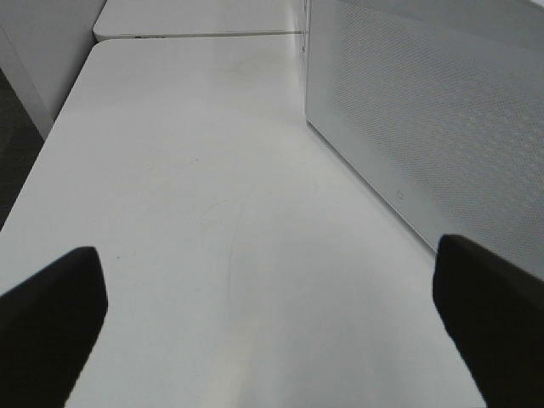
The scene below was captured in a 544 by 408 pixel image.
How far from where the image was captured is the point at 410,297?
1.266ft

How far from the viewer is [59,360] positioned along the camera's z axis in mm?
99

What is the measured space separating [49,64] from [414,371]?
58.6cm

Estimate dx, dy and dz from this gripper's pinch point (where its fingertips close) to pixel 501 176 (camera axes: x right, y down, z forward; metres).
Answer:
(0.162, -0.038, 0.176)

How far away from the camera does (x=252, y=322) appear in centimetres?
37.6

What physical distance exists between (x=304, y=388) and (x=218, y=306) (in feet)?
0.340

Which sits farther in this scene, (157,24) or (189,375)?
(157,24)

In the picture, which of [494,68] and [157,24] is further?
[157,24]

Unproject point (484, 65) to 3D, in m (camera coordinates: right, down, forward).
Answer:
(0.138, -0.077, 0.274)

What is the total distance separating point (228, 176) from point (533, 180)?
0.311 meters

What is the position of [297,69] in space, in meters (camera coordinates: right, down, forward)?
(0.040, -0.175, 0.632)

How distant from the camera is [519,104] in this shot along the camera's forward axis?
10.29 inches

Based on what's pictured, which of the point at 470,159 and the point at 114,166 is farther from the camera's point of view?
the point at 114,166

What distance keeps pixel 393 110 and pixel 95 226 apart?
328mm

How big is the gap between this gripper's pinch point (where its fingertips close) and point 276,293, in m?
0.281

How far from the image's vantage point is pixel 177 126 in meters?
0.558

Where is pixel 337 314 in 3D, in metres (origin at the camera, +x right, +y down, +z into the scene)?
(0.060, 0.115, 0.378)

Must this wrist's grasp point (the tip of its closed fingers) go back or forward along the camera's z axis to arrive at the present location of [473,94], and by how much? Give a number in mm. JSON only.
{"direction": "forward", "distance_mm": 171}

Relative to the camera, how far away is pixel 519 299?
0.086m

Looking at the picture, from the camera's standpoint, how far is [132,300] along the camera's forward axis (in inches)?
15.55

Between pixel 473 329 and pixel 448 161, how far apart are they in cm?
25.9

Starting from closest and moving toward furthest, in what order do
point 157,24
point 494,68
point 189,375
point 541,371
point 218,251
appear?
point 541,371 < point 494,68 < point 189,375 < point 218,251 < point 157,24

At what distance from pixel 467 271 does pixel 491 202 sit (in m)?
0.239

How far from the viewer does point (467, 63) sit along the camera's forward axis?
28.5 cm

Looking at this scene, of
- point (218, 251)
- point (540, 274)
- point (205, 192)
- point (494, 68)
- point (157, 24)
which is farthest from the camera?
point (157, 24)

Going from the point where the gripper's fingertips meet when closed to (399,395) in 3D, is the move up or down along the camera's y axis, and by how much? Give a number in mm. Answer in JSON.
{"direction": "down", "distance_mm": 133}

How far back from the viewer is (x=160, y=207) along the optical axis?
46.7 cm
